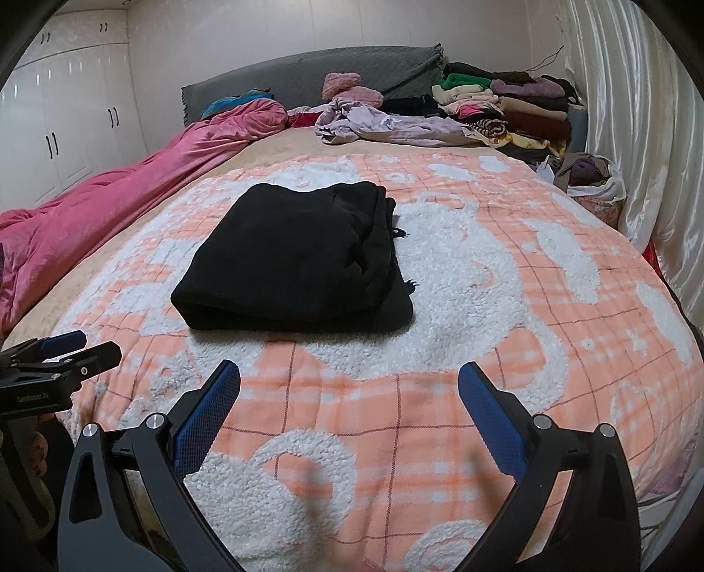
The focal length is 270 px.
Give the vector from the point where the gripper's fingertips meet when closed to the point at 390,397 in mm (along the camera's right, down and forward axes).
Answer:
(26, 35, 38)

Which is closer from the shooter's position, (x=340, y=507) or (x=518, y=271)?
(x=340, y=507)

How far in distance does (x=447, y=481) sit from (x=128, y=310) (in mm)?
375

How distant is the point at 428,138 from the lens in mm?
748

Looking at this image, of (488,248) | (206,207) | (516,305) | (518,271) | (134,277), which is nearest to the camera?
(516,305)

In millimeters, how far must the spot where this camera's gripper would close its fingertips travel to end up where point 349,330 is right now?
80

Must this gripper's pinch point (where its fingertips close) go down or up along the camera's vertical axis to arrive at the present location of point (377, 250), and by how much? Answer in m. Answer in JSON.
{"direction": "up", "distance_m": 0.070}

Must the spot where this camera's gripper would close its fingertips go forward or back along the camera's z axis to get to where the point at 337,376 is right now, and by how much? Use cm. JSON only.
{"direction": "forward", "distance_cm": 5.6}

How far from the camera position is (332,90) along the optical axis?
1437 millimetres

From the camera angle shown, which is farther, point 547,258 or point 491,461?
point 547,258

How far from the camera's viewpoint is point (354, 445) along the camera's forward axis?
0.488 ft

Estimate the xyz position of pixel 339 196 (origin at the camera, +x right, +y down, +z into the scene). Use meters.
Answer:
(-0.012, -0.109, 0.304)

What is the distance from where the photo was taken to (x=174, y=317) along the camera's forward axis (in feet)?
0.78

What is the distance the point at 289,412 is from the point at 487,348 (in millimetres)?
151

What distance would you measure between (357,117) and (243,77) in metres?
1.49

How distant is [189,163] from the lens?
29.87 inches

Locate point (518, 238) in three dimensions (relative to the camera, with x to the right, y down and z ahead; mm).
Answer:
(210, -64, 287)

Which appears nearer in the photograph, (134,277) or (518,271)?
(518,271)

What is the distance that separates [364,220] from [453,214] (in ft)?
0.54

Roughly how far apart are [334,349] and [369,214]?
0.486ft

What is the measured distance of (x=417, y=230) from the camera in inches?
12.64

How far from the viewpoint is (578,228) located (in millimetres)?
301

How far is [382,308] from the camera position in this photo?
0.20 meters

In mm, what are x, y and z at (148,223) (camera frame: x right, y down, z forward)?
(-468, -153, 487)

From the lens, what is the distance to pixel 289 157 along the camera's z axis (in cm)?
76.3

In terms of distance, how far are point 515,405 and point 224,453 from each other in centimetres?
17.6

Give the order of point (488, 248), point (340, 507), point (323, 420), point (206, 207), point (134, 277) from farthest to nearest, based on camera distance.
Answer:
point (206, 207), point (134, 277), point (488, 248), point (323, 420), point (340, 507)
